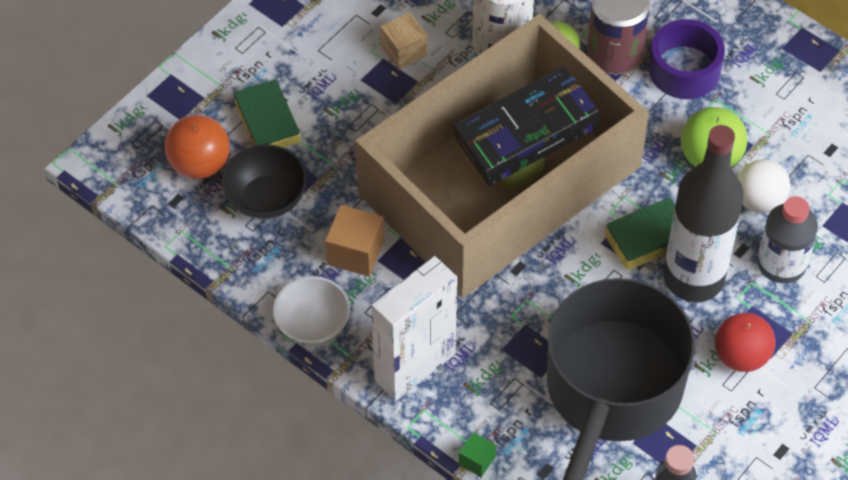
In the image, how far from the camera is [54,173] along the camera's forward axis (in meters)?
2.768

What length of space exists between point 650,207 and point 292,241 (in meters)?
0.446

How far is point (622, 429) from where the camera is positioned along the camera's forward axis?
8.317ft

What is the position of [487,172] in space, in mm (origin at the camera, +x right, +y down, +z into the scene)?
(77, -81, 2635)

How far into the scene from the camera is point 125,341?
3503 millimetres

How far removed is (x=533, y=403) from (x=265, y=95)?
0.548 metres

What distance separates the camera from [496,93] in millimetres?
2792

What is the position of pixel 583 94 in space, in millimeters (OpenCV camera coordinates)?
(195, -178, 2671)

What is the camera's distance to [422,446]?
256.1cm

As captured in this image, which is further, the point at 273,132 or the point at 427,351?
the point at 273,132

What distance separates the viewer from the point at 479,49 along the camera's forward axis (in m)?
2.846

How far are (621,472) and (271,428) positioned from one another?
0.994 metres

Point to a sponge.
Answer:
(642,234)

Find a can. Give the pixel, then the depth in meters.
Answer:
[617, 34], 2.773 meters

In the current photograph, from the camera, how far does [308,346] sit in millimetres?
2633

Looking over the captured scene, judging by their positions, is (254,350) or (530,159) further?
(254,350)

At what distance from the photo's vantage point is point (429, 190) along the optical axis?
2.749 m

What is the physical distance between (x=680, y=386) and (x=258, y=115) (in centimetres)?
66.2

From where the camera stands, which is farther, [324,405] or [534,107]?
[324,405]
